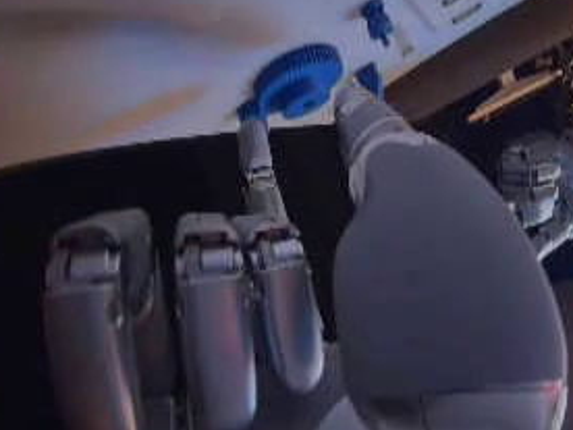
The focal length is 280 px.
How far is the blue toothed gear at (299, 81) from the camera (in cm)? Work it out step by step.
True size ≈ 5.7 cm
Opposite edges: (257, 103), (342, 60)
Size in pixels = √((342 - 257)² + (103 - 60)²) = 95 px
Depth = focal length · true size / size in pixels = 280 · 5.7 / 95 = 16.8 cm
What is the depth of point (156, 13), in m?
0.081
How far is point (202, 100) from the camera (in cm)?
15.9
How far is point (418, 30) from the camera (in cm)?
19.1
